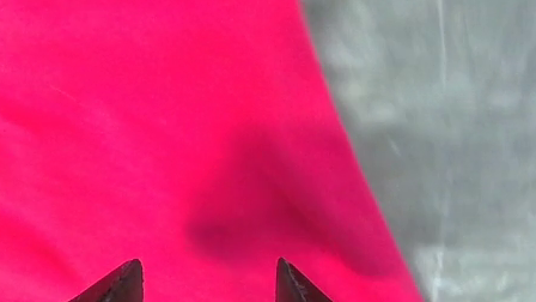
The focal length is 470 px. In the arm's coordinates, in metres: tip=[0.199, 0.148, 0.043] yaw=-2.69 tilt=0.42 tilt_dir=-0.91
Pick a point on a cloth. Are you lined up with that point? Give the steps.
Cloth: pixel (64, 104)
Spot straight below the gripper: (218, 224)
Error right in the picture ≈ -0.054 m
Error up in the picture ≈ 0.045 m
Picture right, in the arm's axes = (cos(yaw), sin(yaw)) = (cos(-2.69), sin(-2.69)) = (-0.900, -0.436)
Picture up, in the arm's axes = (-sin(yaw), cos(yaw)) = (0.436, -0.900)
Move = error right × picture right + error up × picture up = -0.054 × (-0.900, -0.436) + 0.045 × (0.436, -0.900) = (0.068, -0.017) m
New position = tip + move = (0.199, 0.148) + (0.068, -0.017) = (0.267, 0.131) m
Distance to move = √(0.068² + (-0.017)²) = 0.070 m
Lined up (within 0.02 m)? 0.070 ≥ 0.02, so no
